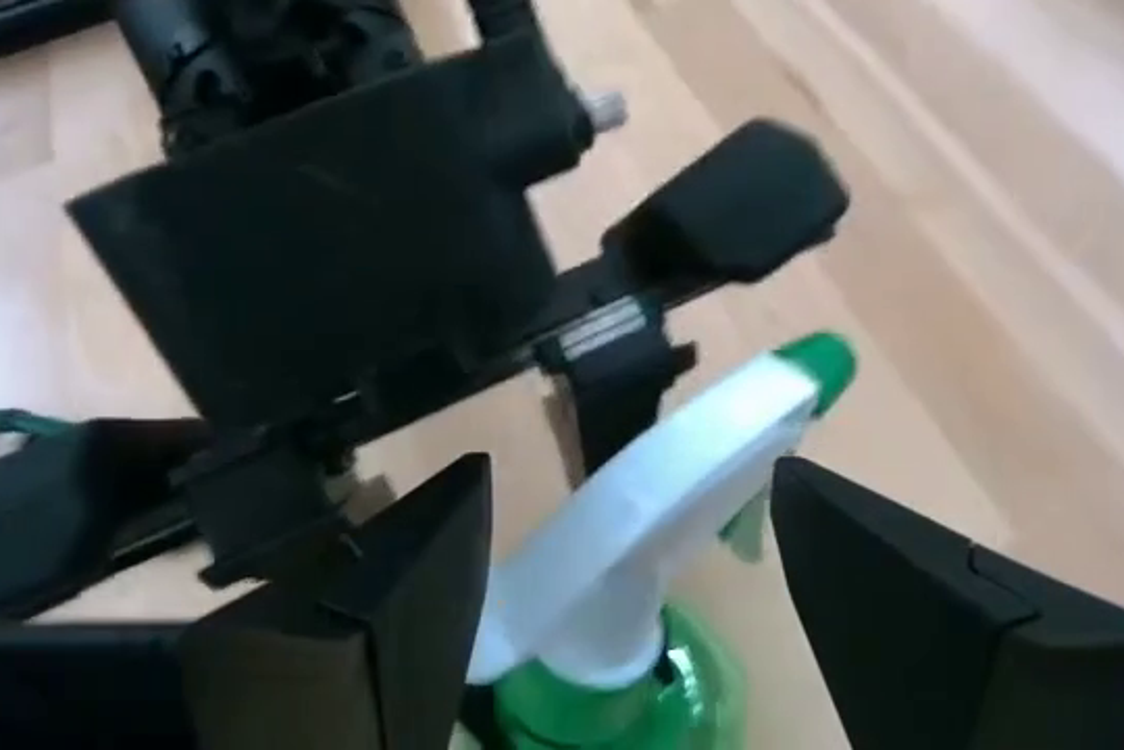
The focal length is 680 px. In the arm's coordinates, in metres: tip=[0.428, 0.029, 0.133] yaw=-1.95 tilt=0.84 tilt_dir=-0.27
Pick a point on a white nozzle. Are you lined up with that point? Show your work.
White nozzle: at (633, 521)
Going straight down, the gripper lands at: (643, 487)
Gap right in the picture: about -0.001 m
Gap up in the picture: about -0.007 m
Picture right, in the arm's axes = (cos(yaw), sin(yaw)) = (cos(-1.95), sin(-1.95)) = (-0.370, -0.929)
Picture up, in the arm's axes = (-sin(yaw), cos(yaw)) = (0.929, -0.370)
Move = gap right * picture right + gap up * picture up = -0.001 * (-0.370, -0.929) + (-0.007) * (0.929, -0.370) = (-0.006, 0.004) m
New position = tip + move = (0.428, 0.029) + (-0.006, 0.004) = (0.422, 0.033) m
Length of the move = sqrt((-0.006)^2 + 0.004^2) = 0.007 m
Lined up (within 0.02 m)? 0.007 < 0.02, so yes
